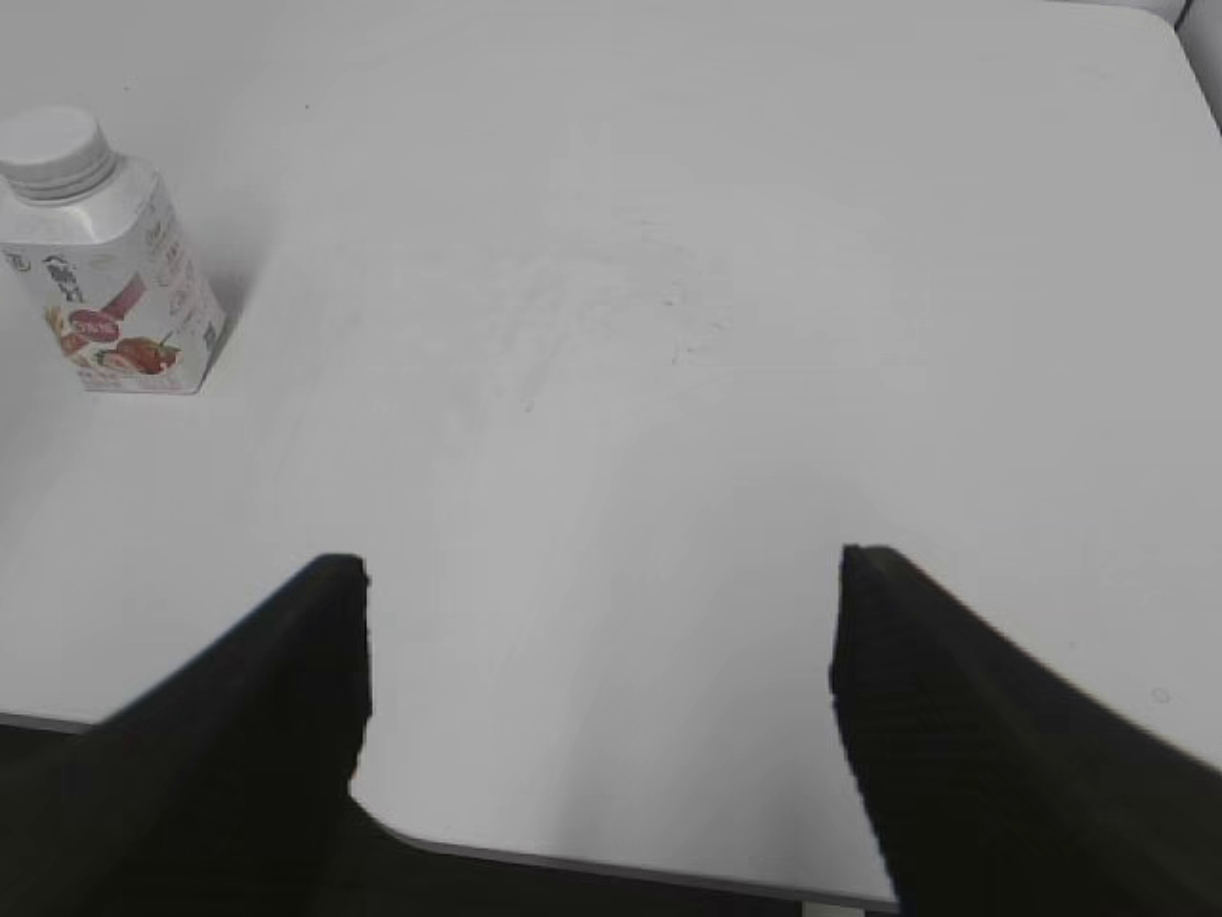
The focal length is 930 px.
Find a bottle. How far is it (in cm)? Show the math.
Pixel: (121, 277)
Opposite edges: (31, 111), (161, 392)
Apparent span = √((161 - 31)² + (392 - 111)²) = 310 px
Real span ≈ 12.8 cm
Depth = focal length × real span / apparent span = 930 × 12.8 / 310 = 38.4 cm
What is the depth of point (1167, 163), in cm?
55.0
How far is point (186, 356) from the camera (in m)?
0.431
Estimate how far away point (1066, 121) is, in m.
0.574
